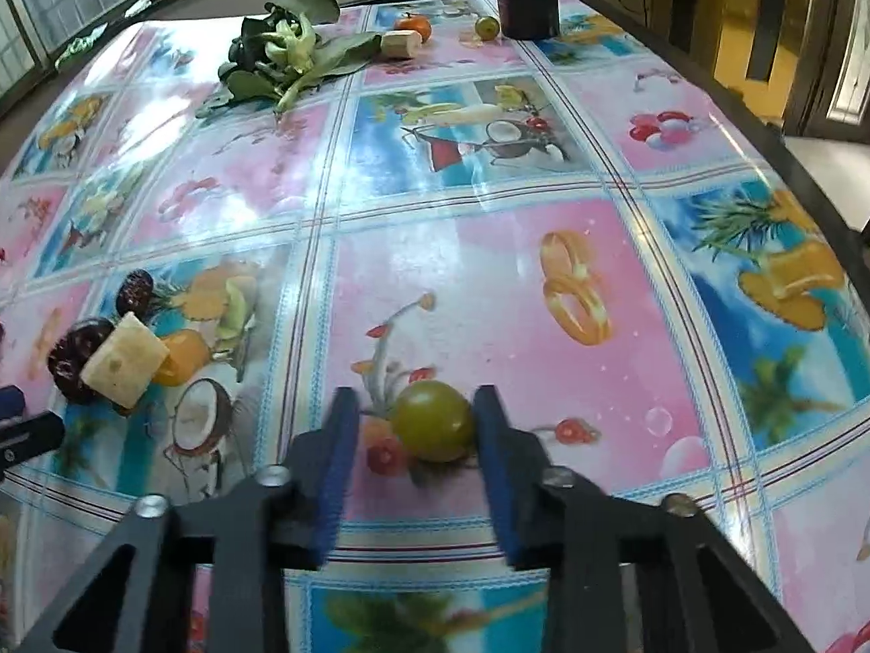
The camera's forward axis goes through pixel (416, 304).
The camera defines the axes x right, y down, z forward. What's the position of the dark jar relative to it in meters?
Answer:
(0.102, -0.250, 0.291)
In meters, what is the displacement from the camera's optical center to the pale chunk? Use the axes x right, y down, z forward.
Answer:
(-0.009, -0.210, 0.298)
